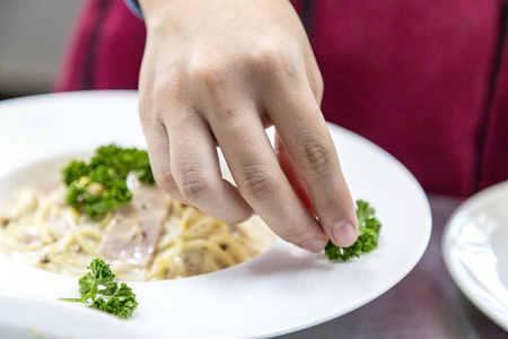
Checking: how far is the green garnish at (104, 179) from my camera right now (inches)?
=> The camera is 19.4 inches from the green garnish at (104, 179).
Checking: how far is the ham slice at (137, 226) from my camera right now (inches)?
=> The camera is 19.0 inches from the ham slice at (137, 226).
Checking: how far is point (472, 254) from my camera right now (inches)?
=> The camera is 17.1 inches from point (472, 254).
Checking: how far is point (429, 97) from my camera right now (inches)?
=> The camera is 23.2 inches from point (429, 97).
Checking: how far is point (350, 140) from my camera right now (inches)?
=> The camera is 20.7 inches from point (350, 140).
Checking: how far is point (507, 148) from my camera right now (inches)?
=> The camera is 23.1 inches from point (507, 148).
